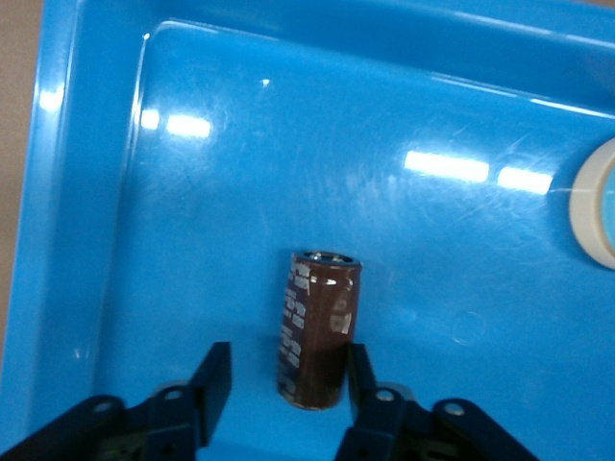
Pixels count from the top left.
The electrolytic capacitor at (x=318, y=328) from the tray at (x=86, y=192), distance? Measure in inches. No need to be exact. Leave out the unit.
4
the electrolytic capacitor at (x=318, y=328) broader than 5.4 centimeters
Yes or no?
no
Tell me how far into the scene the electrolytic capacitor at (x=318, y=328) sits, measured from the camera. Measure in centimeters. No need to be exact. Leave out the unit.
15
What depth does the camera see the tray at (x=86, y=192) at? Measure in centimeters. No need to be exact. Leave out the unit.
15
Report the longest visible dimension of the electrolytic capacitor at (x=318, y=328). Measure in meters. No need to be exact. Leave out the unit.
0.07
